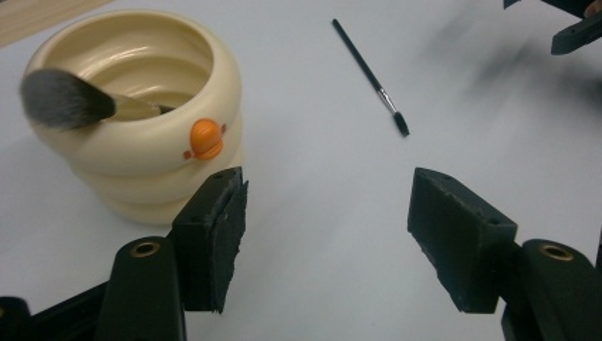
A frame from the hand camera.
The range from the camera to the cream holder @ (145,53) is 19.0 cm.
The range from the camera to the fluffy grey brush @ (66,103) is 10.5 cm.
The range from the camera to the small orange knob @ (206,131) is 14.2 cm.
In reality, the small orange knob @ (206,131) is 1.5 cm wide.
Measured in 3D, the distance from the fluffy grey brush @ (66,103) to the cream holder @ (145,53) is 9.9 cm.
